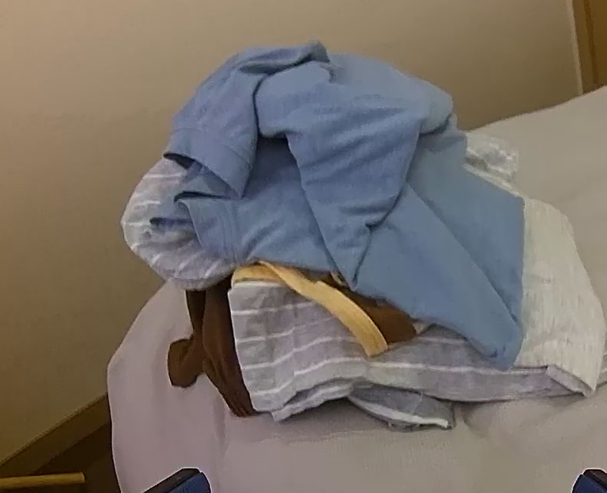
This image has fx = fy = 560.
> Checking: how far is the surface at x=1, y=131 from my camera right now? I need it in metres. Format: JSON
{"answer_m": 1.226}
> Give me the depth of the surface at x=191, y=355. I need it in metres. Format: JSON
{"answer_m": 0.406}
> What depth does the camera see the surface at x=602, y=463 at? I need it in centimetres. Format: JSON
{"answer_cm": 22.9}
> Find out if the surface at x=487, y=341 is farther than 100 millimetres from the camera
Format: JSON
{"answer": true}
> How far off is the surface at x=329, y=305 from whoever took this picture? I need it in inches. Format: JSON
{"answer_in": 11.0}
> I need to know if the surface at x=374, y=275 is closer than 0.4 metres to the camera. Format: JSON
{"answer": true}
